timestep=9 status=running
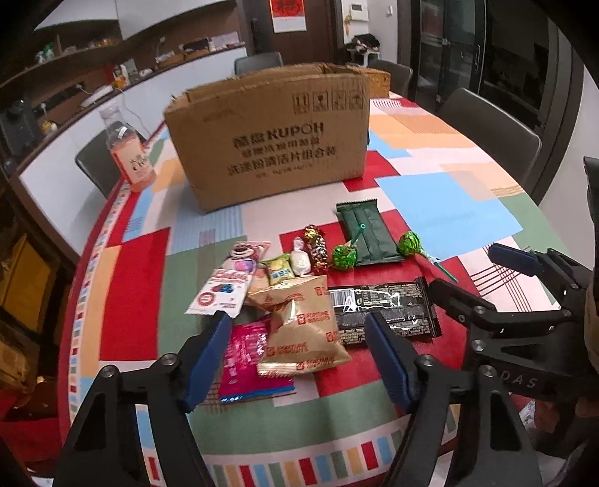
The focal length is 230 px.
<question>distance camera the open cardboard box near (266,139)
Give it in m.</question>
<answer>0.228 m</answer>
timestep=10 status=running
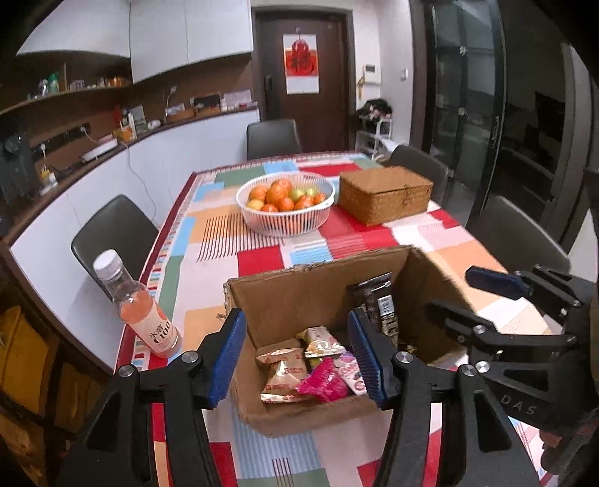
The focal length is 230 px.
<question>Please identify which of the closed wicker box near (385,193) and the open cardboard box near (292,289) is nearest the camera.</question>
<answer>the open cardboard box</answer>
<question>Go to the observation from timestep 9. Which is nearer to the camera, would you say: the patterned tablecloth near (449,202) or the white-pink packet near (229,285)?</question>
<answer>the white-pink packet</answer>
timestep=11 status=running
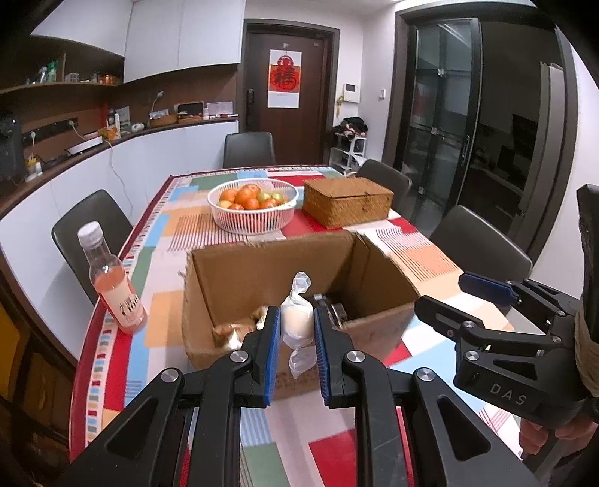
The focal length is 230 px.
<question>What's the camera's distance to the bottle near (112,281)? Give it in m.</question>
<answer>0.251 m</answer>
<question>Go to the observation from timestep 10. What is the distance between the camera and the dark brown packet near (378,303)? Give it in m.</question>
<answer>0.264 m</answer>
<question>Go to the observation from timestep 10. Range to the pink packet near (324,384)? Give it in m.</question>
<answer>0.224 m</answer>
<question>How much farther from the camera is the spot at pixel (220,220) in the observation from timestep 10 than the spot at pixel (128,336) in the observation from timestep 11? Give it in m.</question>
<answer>0.325 m</answer>
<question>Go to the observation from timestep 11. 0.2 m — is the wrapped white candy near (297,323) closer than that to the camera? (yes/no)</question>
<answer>yes</answer>
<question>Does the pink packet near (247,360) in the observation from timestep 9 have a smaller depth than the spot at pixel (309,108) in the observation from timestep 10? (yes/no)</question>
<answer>yes</answer>
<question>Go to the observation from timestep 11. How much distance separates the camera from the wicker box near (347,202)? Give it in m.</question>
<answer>0.589 m</answer>
